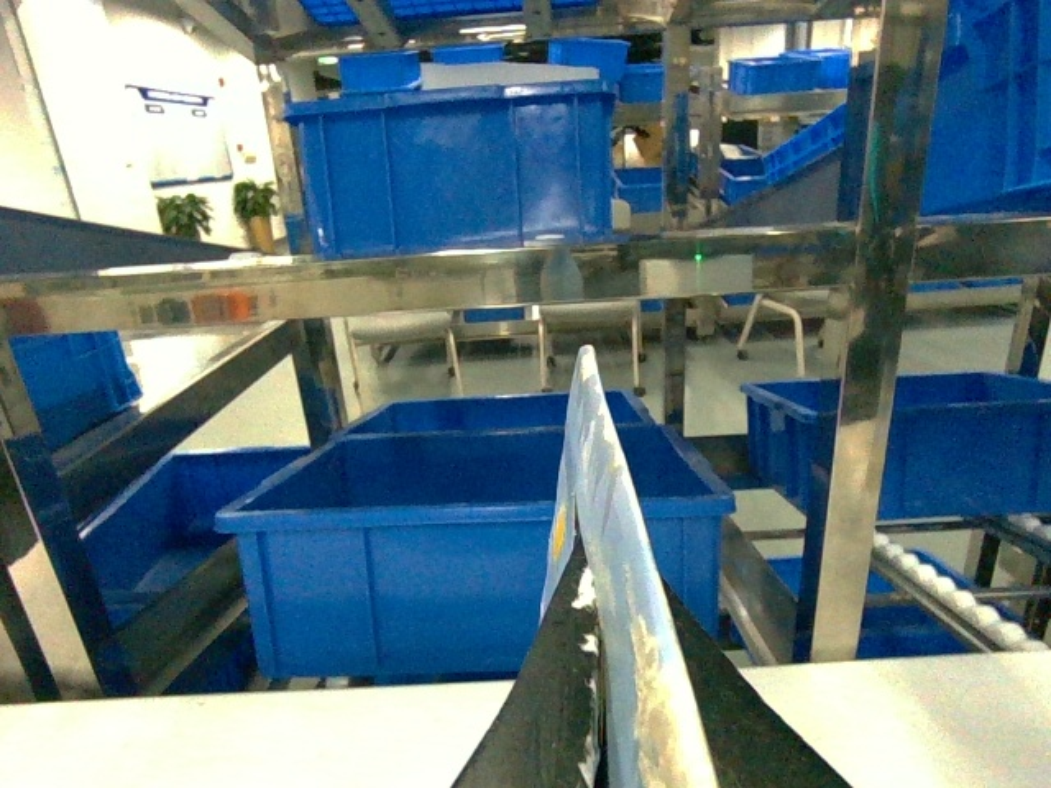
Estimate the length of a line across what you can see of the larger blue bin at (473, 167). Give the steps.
Real span ≈ 32.5 cm
Endpoints: (307, 179), (610, 158)
Span in the image = √((610 − 307)² + (179 − 158)²) = 304 px
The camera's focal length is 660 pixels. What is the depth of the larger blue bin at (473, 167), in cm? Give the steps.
Distance = focal length × real span ÷ span in the image = 660 × 32.5 ÷ 304 = 70.6 cm
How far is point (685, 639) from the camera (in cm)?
7.4
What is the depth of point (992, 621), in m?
0.67
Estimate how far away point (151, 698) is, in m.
0.55
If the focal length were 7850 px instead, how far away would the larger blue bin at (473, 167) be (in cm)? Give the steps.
Distance = focal length × real span ÷ span in the image = 7850 × 32.5 ÷ 304 = 839.2 cm
